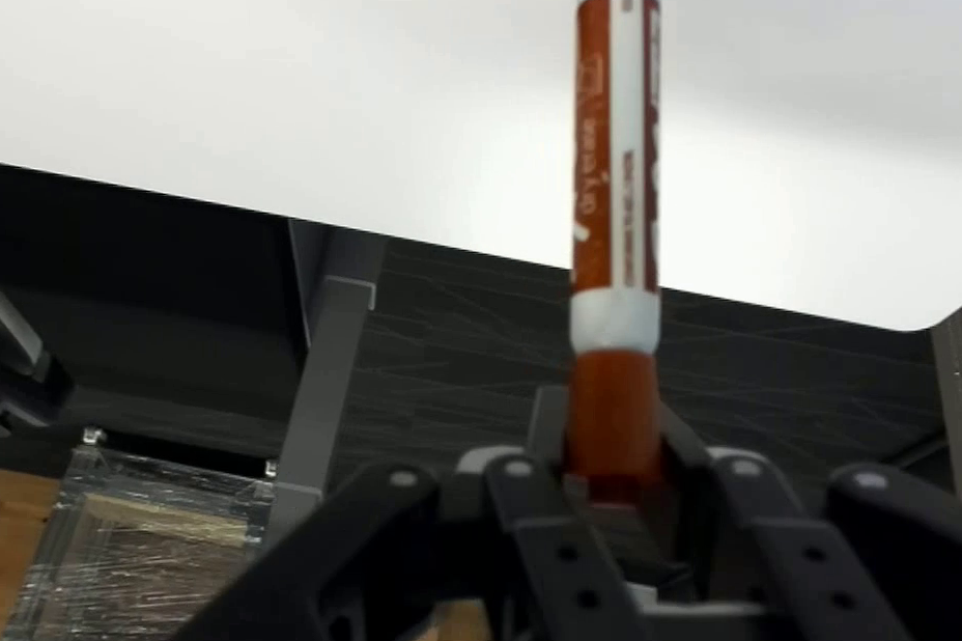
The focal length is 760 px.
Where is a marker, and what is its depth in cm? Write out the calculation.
Pixel: (618, 142)
Edge pixels: (572, 239), (657, 240)
Span in the image = √((657 - 572)² + (240 - 239)²) = 85 px
Physical span ≈ 1.7 cm
Distance = focal length × physical span / span in the image = 760 × 1.7 / 85 = 15.2 cm
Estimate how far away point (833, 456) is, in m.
2.364
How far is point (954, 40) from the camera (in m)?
0.311
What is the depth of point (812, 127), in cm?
36.0
